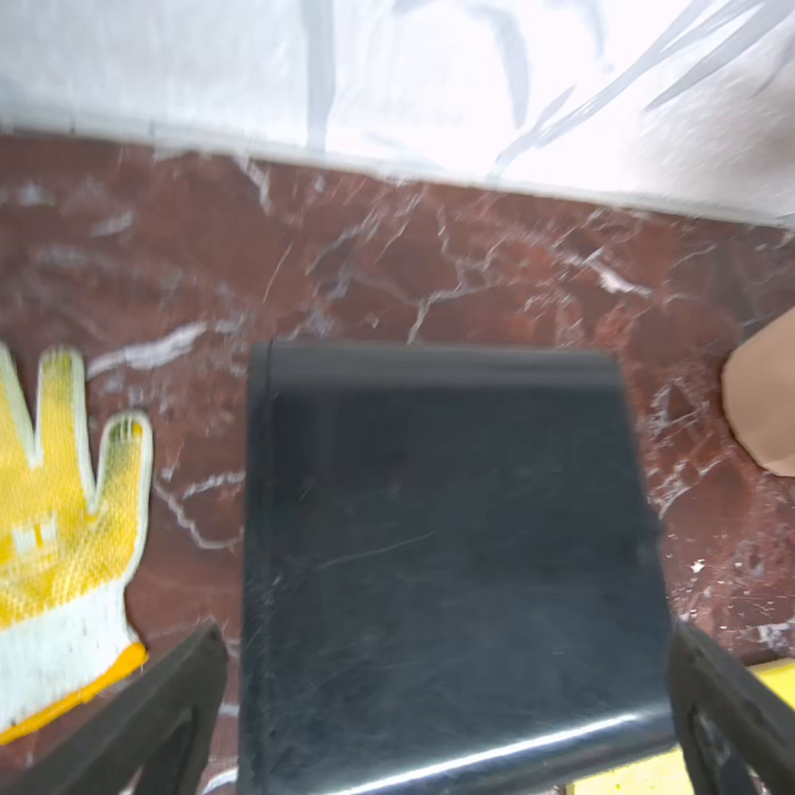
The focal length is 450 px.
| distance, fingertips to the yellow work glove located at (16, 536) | 34cm |
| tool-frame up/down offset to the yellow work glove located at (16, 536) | down 12cm |
